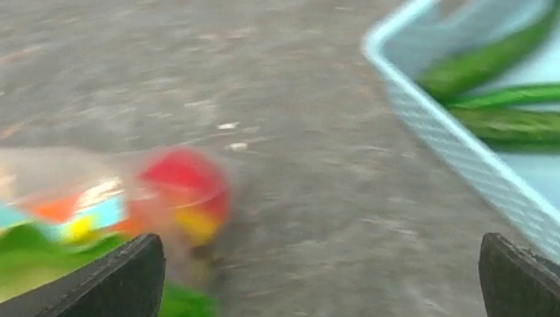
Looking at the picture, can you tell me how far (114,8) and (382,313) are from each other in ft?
1.415

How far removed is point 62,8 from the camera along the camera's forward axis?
0.632 metres

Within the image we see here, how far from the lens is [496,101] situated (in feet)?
1.330

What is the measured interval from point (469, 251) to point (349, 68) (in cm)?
19.2

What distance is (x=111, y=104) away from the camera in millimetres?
539

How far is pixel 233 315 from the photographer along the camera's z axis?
401 mm

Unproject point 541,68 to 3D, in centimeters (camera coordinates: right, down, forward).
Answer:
(20.7, -7.1, 42.2)

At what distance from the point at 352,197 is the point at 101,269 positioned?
318mm

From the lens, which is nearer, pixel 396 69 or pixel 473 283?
pixel 473 283

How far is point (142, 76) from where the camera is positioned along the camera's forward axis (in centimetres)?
54.6

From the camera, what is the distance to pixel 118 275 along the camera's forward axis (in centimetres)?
11.8

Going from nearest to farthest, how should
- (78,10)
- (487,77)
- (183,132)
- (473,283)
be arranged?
(473,283), (487,77), (183,132), (78,10)

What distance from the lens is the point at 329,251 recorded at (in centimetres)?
40.4

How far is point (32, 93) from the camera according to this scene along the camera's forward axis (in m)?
0.577

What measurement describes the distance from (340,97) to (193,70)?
149mm

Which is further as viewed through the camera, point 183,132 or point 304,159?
point 183,132

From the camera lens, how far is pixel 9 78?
1.963 feet

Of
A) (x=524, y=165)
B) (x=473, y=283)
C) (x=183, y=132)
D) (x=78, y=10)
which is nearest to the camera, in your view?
(x=473, y=283)

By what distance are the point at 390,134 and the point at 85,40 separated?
13.55 inches

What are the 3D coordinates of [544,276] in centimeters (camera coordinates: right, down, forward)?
(5.2, 2.3, 10.3)

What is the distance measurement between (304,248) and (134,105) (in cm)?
22.6

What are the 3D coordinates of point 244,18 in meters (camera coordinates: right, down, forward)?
(-0.032, -0.135, 0.546)

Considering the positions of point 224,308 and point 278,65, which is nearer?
point 224,308
